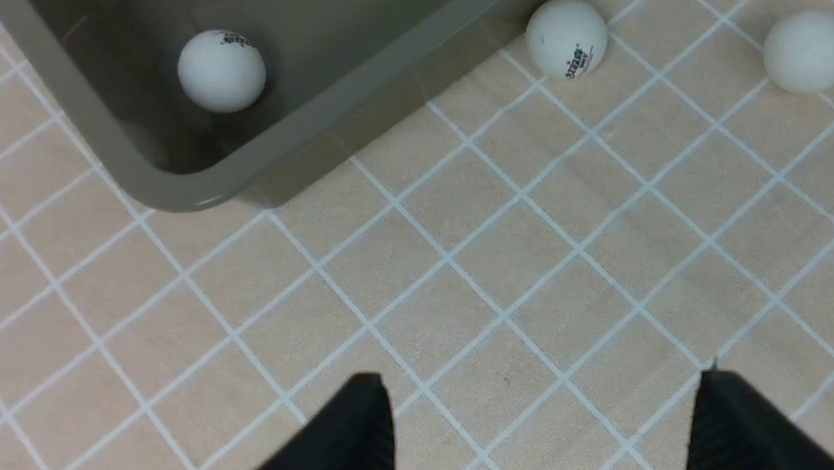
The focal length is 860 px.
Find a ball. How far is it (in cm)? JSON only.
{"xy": [806, 49], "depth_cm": 40.0}
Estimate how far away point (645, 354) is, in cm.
38.4
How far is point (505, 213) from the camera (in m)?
0.413
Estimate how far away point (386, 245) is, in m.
0.409
